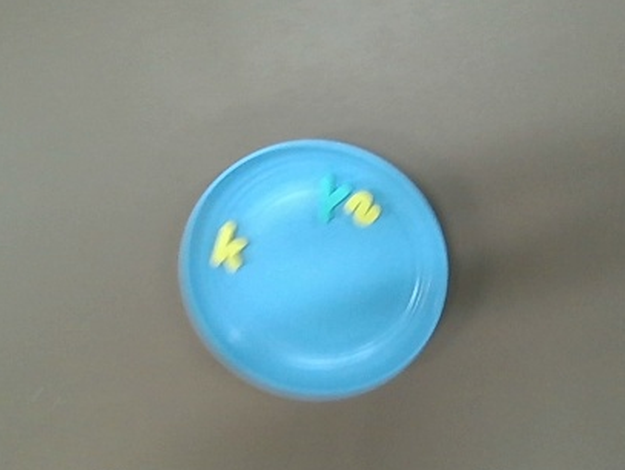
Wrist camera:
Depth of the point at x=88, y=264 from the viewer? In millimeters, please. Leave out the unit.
486
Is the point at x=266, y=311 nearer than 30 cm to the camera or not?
no
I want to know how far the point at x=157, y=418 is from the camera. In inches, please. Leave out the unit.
20.1
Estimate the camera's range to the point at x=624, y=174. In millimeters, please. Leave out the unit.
421
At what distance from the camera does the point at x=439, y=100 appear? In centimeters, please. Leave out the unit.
42.6
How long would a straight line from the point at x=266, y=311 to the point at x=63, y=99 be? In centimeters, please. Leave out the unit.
22.1
